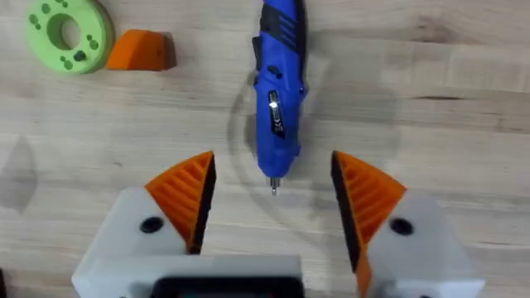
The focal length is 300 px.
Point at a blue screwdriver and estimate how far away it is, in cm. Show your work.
Position in the image: (280, 44)
Edges: (257, 97), (303, 97)
Size in the image = 303 - 257 = 46 px
Physical size: about 4.9 cm
Depth = focal length * physical size / size in the image = 300 * 4.9 / 46 = 32.0 cm
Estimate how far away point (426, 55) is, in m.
0.328
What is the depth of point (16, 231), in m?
0.412
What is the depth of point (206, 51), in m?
0.342
